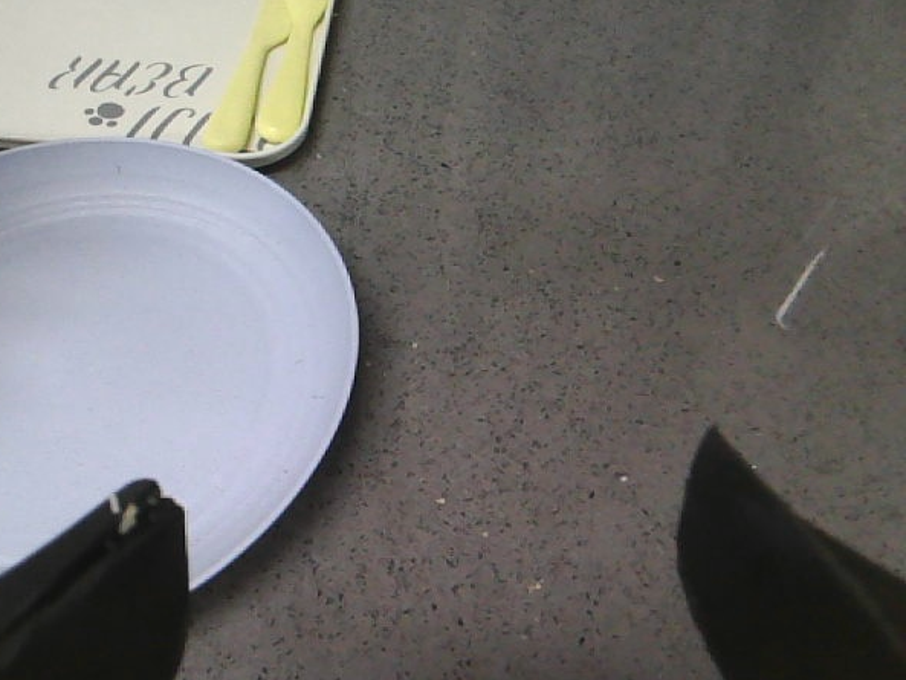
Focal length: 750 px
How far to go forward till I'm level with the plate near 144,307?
21.1 centimeters.
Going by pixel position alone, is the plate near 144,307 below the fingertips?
No.
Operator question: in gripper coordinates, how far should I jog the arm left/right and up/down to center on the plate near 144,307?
Left: 12.1 centimeters; down: 3.9 centimeters.
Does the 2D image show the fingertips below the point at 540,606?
No.
